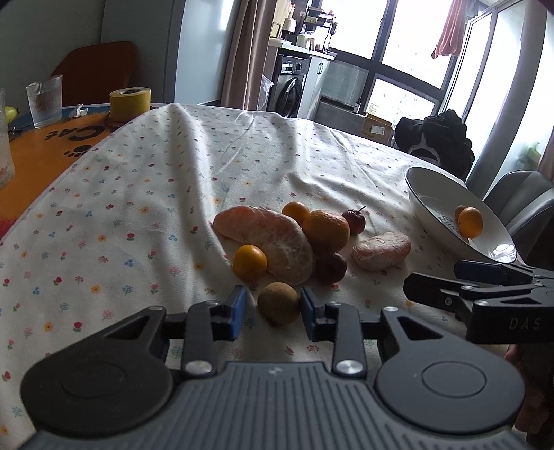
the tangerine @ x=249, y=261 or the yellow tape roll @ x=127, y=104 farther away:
yellow tape roll
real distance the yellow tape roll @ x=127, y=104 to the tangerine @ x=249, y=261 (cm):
38
